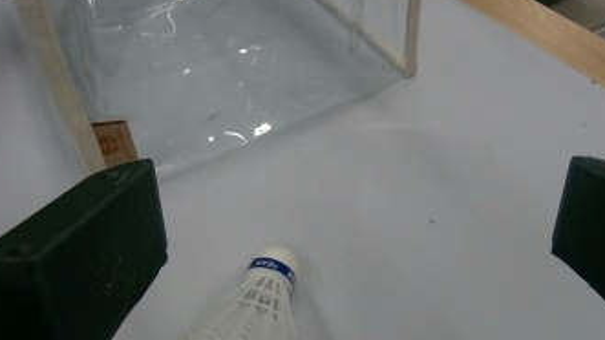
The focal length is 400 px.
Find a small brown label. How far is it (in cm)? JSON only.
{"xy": [114, 143], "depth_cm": 22.2}
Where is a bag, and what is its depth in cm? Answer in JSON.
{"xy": [220, 61], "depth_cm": 32.9}
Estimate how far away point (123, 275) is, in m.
0.072
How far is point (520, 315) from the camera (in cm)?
21.3
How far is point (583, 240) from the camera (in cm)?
8.2
